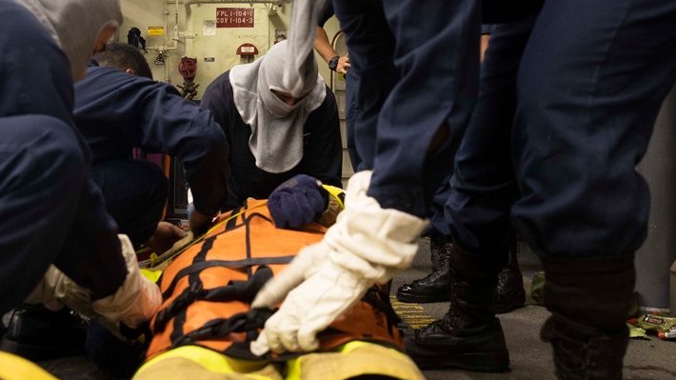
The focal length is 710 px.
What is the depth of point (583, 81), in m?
0.890
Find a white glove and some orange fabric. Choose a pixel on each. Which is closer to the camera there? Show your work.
White glove: pixel (336, 270), depth ≈ 93.3 cm
Orange fabric: pixel (238, 267), depth ≈ 119.5 cm
Comparison: 93.3 < 119.5
Closer: white glove
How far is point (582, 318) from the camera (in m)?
0.919
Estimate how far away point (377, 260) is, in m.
0.896
